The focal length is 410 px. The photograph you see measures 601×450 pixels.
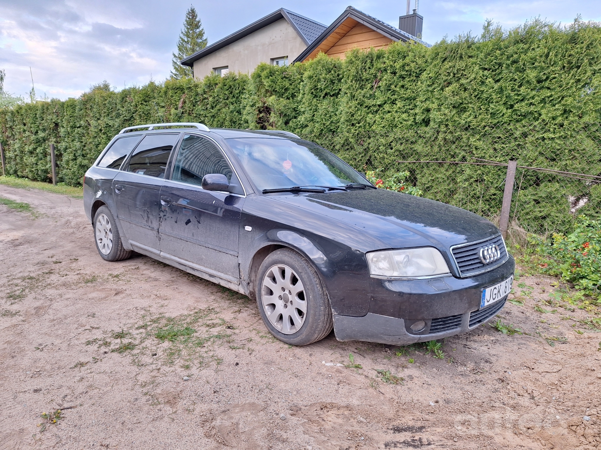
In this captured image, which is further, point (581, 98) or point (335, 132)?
point (335, 132)

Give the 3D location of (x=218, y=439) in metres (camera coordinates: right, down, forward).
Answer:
(-0.43, 1.12, 2.14)

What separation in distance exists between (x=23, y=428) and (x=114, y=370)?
630 mm

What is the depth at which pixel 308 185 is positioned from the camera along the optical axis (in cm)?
374

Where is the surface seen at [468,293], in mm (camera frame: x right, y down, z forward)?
(1137, 467, 2779)

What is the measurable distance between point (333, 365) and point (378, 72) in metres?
5.67

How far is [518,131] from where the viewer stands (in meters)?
5.95

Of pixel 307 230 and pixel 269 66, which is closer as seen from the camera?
pixel 307 230

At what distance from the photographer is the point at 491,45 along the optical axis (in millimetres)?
6004

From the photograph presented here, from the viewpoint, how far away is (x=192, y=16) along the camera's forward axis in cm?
5325

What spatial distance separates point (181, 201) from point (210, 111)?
6585 millimetres

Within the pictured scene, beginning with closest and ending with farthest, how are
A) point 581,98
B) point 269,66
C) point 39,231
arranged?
point 581,98 → point 39,231 → point 269,66

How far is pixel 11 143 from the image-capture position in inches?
711

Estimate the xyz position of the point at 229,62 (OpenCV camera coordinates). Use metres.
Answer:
(-3.81, -8.71, 21.92)

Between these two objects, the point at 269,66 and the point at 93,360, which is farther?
the point at 269,66

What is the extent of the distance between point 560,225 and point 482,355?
3.61 m

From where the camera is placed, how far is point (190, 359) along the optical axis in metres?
2.93

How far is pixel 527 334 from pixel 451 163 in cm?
357

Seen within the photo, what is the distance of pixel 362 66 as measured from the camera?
723 centimetres

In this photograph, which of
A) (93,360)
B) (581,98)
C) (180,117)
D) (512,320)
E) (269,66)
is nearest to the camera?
(93,360)

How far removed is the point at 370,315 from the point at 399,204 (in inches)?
45.0

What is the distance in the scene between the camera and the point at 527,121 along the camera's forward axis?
19.2 feet

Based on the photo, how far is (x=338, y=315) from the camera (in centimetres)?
285
